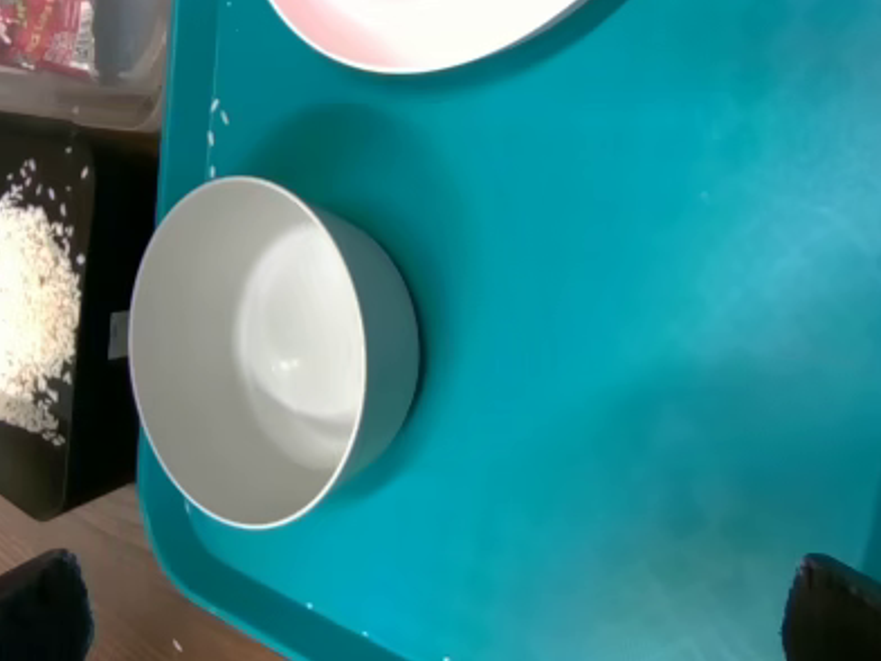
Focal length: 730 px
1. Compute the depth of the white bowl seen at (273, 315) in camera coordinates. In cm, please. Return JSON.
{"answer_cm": 29.9}
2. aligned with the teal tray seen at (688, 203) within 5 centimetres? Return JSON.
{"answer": false}
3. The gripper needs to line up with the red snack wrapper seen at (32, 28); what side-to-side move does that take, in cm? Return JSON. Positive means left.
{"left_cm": 20.1}
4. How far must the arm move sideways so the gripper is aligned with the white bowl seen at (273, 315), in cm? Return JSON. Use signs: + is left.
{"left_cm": 6.8}
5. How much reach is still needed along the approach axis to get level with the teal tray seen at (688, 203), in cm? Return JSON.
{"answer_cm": 13.4}
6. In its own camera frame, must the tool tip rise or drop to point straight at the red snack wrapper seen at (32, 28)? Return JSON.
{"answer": "up"}
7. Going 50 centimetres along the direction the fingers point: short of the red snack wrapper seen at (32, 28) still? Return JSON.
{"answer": false}
